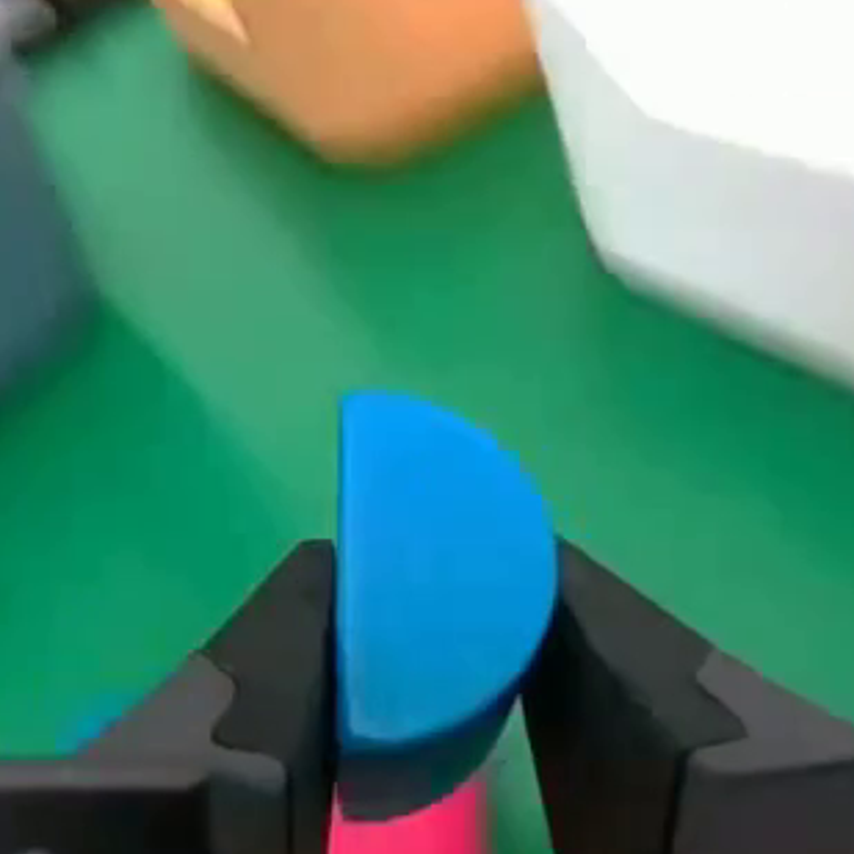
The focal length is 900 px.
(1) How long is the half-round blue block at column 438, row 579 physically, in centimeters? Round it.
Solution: 4 centimeters
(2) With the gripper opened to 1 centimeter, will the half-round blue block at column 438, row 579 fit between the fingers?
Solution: No
